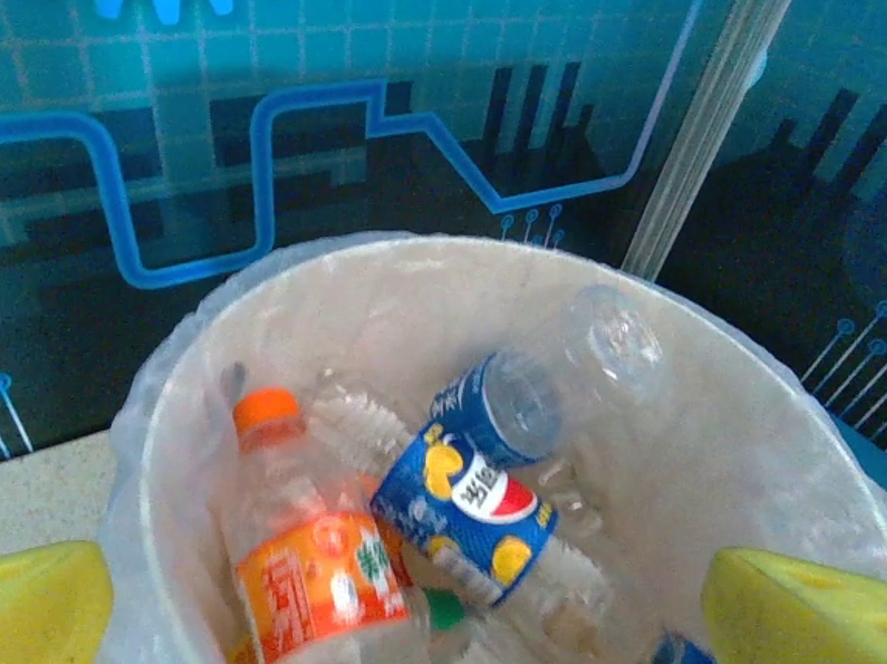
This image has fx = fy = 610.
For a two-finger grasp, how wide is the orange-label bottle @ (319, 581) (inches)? My estimate is 2.1 inches.
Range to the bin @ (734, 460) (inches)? The bin @ (734, 460) sits about 10.2 inches away.
